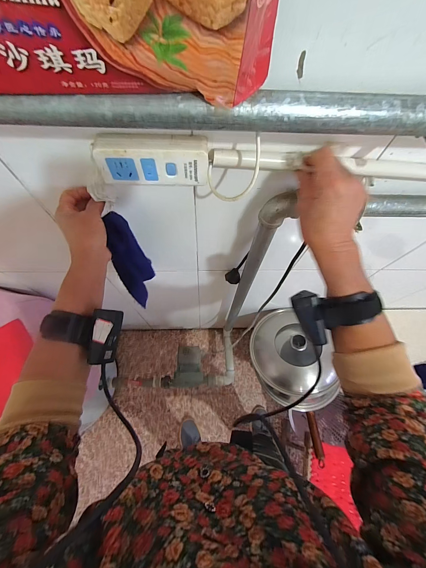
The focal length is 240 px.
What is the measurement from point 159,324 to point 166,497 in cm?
96.3

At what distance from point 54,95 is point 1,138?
162 mm

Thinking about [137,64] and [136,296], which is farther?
[136,296]

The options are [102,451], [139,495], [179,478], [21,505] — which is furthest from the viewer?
[102,451]

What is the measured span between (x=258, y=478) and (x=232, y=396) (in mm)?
998

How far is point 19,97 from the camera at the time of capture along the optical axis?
0.675ft

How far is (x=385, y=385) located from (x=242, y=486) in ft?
0.626

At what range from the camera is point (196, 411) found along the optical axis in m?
1.158

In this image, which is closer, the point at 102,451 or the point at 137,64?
the point at 137,64

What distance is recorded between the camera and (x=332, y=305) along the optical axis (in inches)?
11.82

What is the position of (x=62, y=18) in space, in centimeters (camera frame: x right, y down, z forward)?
(-9.4, -16.6, 15.2)

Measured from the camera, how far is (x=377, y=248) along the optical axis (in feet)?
3.879

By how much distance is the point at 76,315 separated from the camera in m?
0.314

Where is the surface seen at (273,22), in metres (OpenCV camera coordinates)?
(0.045, -0.195, 0.182)

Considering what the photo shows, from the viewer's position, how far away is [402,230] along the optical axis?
3.513 ft

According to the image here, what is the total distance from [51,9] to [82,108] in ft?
0.224

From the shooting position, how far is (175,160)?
295mm

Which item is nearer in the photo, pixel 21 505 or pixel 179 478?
pixel 21 505

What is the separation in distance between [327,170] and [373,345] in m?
0.208

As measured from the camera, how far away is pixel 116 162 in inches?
11.61

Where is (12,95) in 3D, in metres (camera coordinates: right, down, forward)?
(-0.166, -0.157, 0.203)

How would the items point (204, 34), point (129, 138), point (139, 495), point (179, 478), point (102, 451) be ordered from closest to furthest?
point (204, 34), point (139, 495), point (179, 478), point (129, 138), point (102, 451)

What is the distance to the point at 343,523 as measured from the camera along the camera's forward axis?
0.611ft
